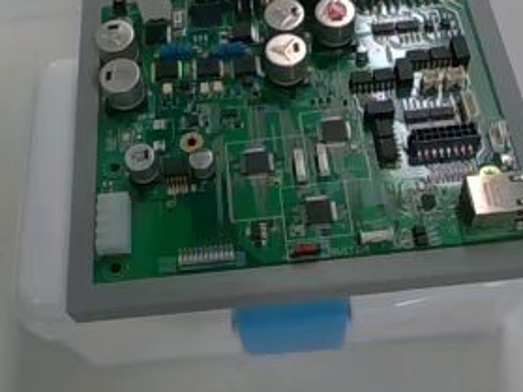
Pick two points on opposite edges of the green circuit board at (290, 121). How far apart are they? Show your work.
Physical size ≈ 16.9 cm
Endpoints: (98, 140), (497, 101)
Size in pixels = sqrt((497 - 98)^2 + (140 - 101)^2) = 401 px
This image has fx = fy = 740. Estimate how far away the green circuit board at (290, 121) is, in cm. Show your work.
Distance = focal length * physical size / size in pixels = 740 * 16.9 / 401 = 31.2 cm
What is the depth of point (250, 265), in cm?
28.0
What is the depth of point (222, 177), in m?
0.301
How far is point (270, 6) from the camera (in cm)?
32.6
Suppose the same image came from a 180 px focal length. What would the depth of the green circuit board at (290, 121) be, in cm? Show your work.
Distance = focal length * physical size / size in pixels = 180 * 16.9 / 401 = 7.6 cm
